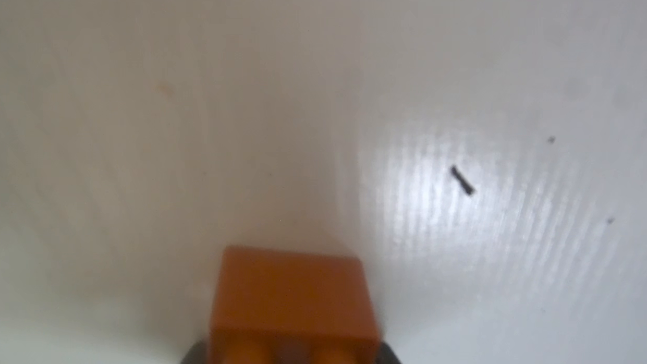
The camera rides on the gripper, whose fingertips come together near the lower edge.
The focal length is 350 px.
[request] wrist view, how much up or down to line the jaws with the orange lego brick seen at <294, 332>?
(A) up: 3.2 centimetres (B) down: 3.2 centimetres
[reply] A
